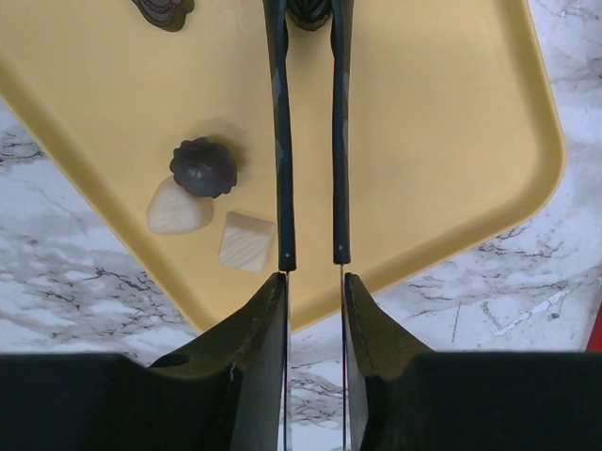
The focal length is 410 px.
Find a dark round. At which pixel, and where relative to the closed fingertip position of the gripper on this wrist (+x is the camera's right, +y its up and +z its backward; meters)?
(203,168), offset (-0.049, 0.046, -0.039)

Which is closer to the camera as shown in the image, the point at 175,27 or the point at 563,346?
the point at 175,27

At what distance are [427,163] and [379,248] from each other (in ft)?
0.179

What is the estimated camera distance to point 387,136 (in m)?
0.204

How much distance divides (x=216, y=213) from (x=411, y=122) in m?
0.111

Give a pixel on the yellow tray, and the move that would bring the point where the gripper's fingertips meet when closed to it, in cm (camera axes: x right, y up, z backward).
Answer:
(442,113), offset (6.5, 7.7, -5.0)

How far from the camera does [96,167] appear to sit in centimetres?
21.0

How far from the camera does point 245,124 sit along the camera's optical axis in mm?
202

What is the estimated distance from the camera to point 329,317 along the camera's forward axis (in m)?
0.232

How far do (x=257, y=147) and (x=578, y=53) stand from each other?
16.6 centimetres

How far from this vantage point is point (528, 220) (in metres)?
0.225

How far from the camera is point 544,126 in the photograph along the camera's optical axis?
7.72 inches

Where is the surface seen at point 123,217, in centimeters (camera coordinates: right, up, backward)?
(-9.1, 0.4, -21.7)

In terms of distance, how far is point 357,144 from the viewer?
0.676 feet

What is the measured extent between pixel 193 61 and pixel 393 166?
10.9 centimetres

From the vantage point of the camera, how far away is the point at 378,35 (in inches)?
7.30

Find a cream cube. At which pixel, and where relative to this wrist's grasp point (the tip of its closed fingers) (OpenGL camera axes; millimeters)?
[246,241], offset (-33, 13, -61)

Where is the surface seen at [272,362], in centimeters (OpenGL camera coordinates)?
(-0.6, -3.0, -9.0)

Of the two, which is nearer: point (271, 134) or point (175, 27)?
point (175, 27)
